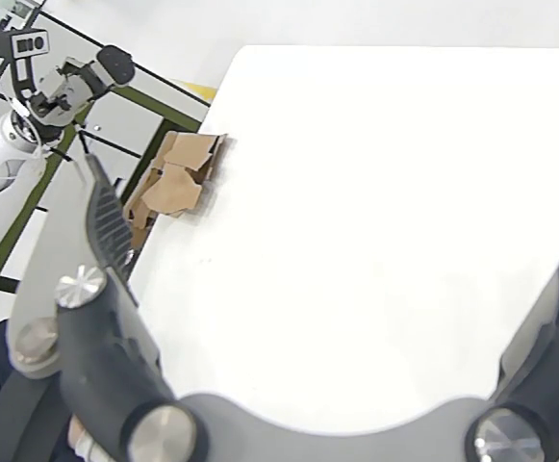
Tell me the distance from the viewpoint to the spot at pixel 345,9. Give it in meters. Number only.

1.687

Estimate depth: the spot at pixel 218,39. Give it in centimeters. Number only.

247.8

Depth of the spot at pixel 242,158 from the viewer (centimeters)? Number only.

69.8

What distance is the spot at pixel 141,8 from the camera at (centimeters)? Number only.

363.1

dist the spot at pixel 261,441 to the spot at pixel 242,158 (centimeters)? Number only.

64.8

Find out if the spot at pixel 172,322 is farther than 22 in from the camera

yes

